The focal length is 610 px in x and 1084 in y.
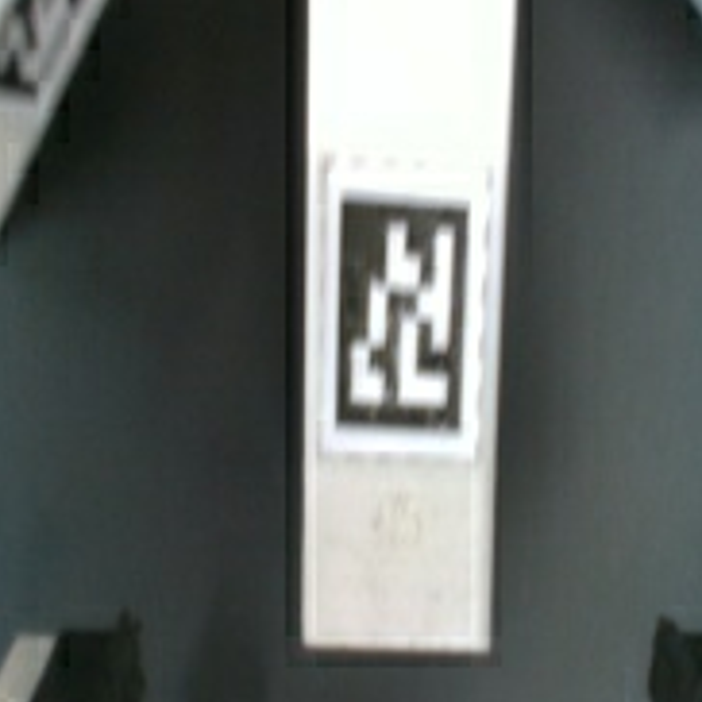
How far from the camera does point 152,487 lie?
0.124m

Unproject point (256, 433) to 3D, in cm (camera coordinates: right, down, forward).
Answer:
(-1.9, 1.0, 12.4)

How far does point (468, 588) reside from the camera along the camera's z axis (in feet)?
0.319

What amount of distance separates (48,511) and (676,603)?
0.433ft

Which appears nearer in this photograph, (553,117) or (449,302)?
(449,302)

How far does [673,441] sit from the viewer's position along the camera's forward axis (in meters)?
0.129

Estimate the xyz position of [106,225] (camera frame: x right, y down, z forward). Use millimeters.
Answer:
(-48, -14, 119)

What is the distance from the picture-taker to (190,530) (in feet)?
0.410

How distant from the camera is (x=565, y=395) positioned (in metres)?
0.127

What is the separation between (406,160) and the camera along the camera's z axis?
0.301ft

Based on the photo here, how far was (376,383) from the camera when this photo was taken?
9.5 centimetres

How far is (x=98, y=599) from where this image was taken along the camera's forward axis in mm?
125

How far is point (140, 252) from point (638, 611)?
11.2 cm

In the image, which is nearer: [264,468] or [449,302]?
[449,302]

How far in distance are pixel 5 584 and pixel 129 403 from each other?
3.3 centimetres

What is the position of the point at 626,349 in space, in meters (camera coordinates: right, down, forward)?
(0.057, 0.000, 0.127)

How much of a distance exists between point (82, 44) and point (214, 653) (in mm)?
73

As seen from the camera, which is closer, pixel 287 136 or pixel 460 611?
pixel 460 611

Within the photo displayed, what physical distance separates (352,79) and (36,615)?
9.0cm

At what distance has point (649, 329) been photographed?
0.127 meters

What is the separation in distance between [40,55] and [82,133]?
1.4 centimetres
